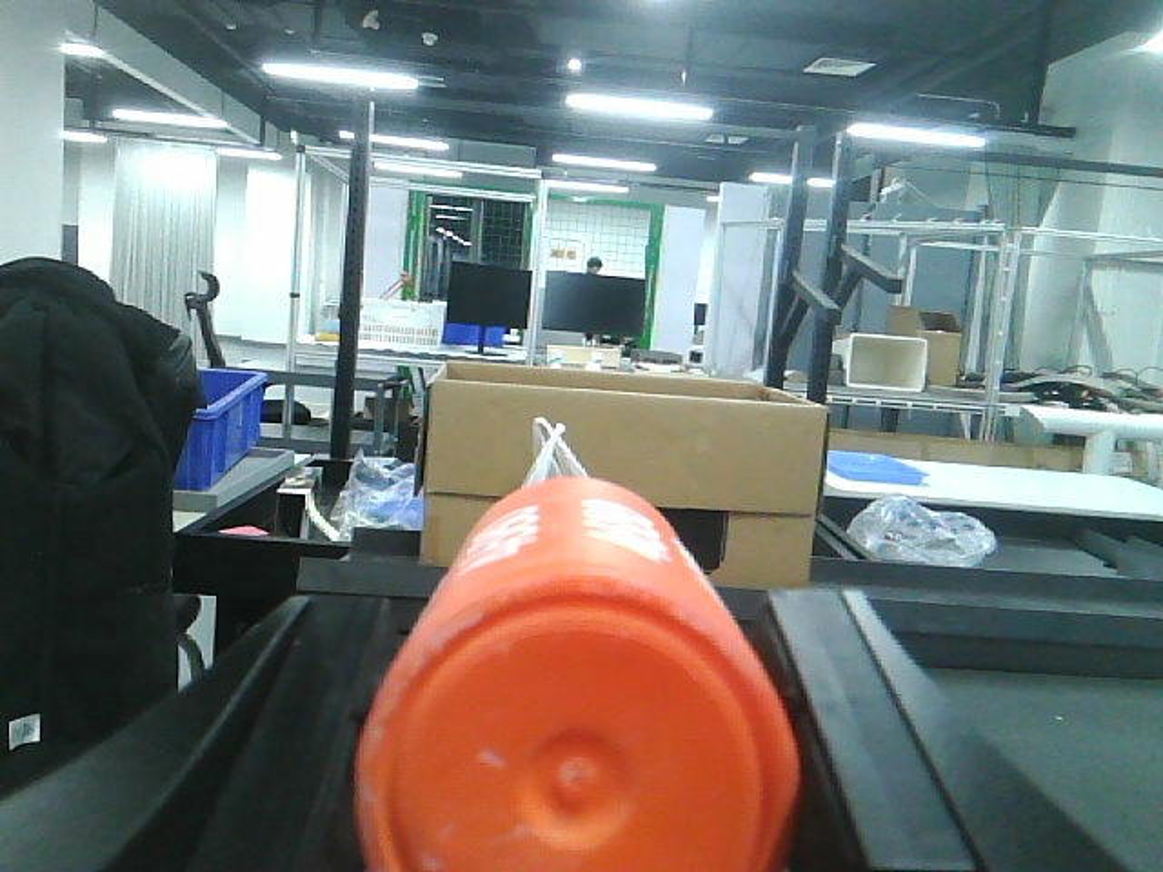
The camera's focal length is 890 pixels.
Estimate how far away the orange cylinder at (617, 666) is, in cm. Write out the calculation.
Physical size ≈ 3.4 cm
Edges: (391, 666), (762, 666)
Apparent size = 762 − 391 = 371 px
Depth = focal length × physical size ÷ apparent size = 890 × 3.4 ÷ 371 = 8.2 cm
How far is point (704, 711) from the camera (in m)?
0.08
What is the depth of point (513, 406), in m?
0.94
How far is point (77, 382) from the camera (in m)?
0.97
